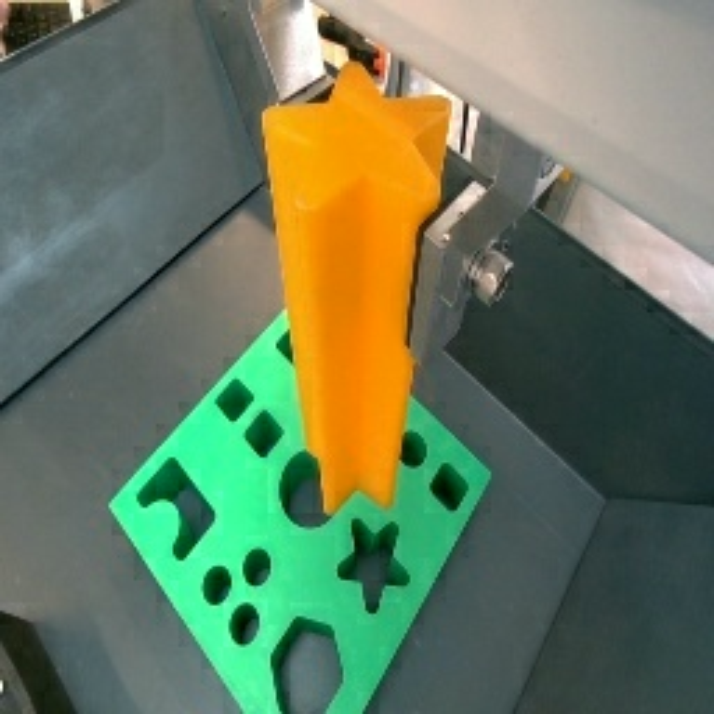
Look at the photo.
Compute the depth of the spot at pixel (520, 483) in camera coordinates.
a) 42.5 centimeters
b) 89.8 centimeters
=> a
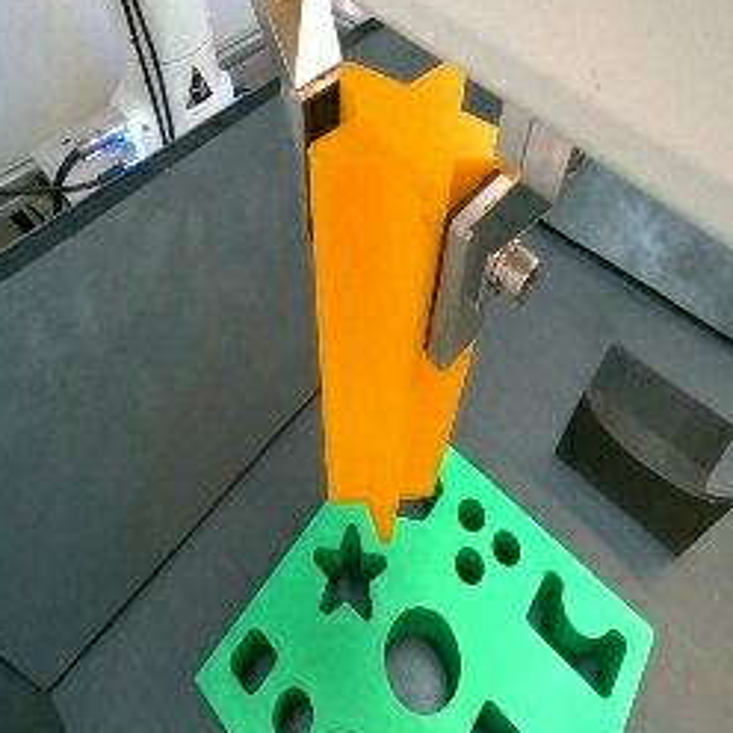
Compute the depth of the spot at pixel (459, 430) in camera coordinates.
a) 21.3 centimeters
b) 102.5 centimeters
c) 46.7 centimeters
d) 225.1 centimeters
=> c
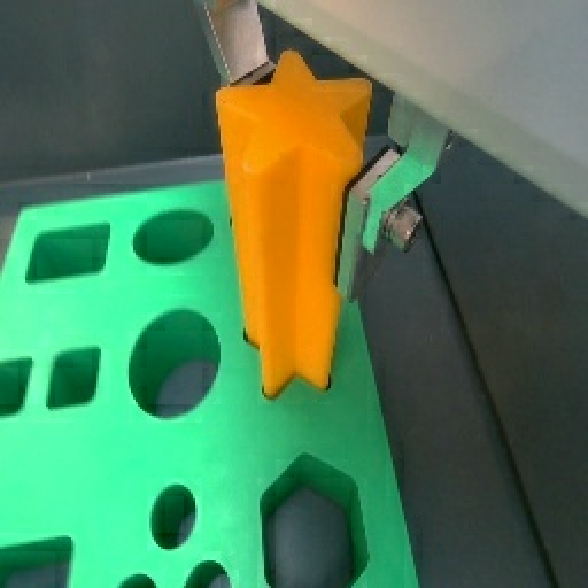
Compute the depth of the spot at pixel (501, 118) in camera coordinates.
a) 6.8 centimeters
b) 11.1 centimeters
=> a
